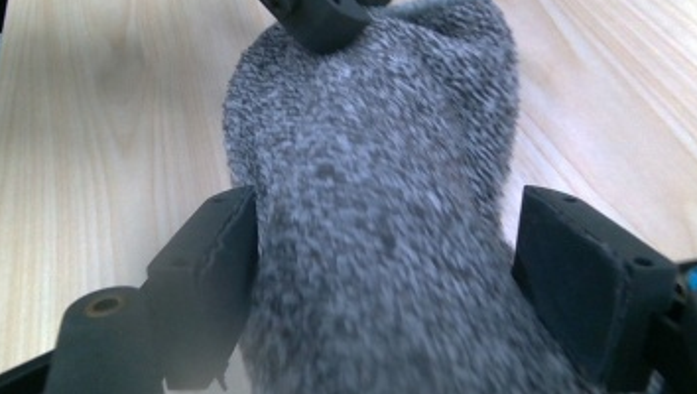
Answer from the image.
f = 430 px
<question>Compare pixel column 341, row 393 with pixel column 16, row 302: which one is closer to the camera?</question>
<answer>pixel column 341, row 393</answer>
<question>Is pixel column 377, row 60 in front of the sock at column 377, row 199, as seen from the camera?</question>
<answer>no</answer>
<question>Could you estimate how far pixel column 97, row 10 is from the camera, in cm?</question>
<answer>24.9 cm</answer>
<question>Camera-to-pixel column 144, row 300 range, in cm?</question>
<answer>6.2 cm</answer>
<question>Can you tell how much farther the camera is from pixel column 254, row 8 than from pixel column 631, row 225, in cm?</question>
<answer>8.9 cm</answer>
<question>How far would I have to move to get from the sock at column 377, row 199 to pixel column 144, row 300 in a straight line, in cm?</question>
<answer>4.1 cm</answer>
